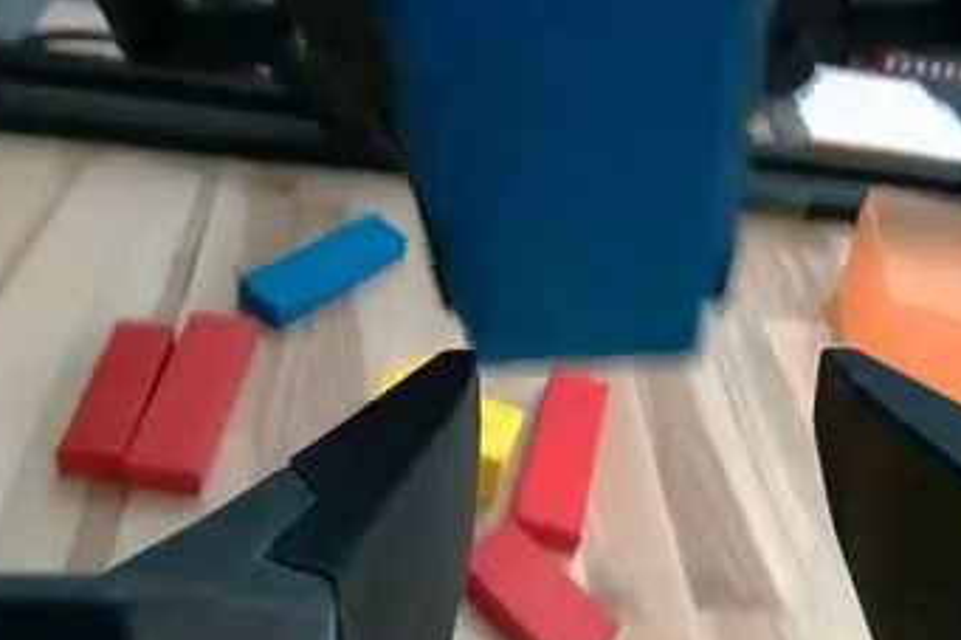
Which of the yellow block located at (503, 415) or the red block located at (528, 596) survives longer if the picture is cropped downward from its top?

The red block

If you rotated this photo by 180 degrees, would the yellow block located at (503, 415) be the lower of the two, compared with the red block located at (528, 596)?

Yes

